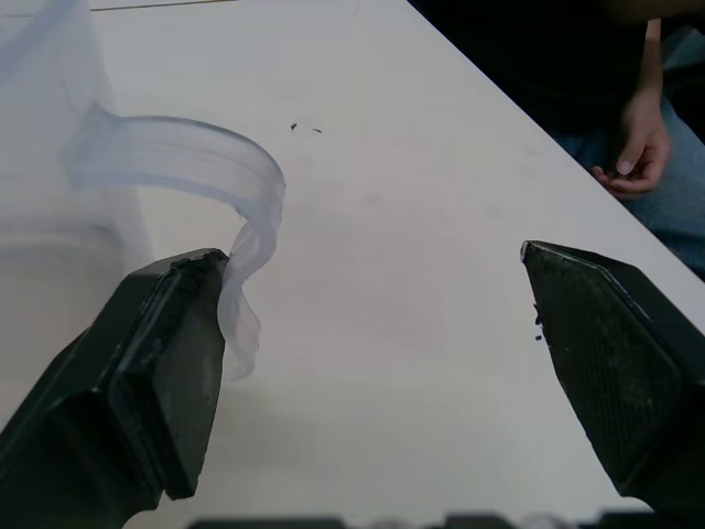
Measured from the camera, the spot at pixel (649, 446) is 2.4in away.
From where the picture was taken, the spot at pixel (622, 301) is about 2.6in away.
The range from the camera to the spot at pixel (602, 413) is 2.8in.
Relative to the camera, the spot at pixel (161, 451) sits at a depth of 2.5in.
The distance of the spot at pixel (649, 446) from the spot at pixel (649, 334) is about 0.6in.
